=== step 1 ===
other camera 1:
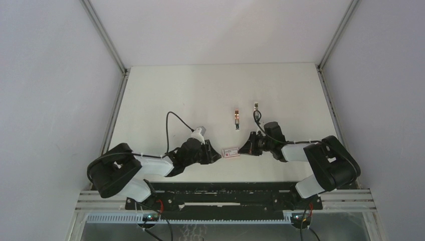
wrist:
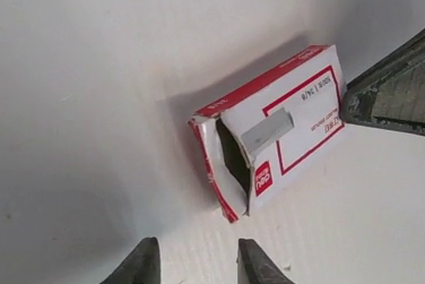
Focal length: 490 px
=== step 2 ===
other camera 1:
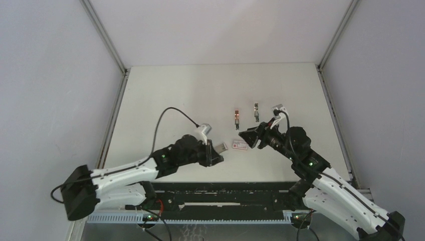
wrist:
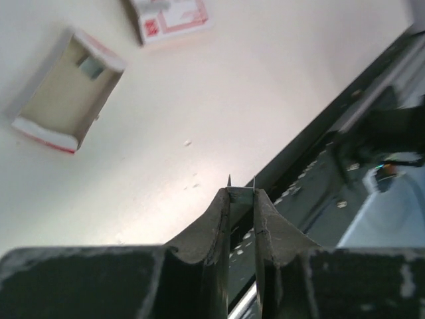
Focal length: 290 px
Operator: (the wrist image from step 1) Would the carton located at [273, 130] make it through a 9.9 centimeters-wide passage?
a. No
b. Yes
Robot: b.
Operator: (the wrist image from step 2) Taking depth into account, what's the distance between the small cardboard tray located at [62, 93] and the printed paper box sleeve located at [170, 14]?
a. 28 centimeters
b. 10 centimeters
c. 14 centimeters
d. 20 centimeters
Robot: b.
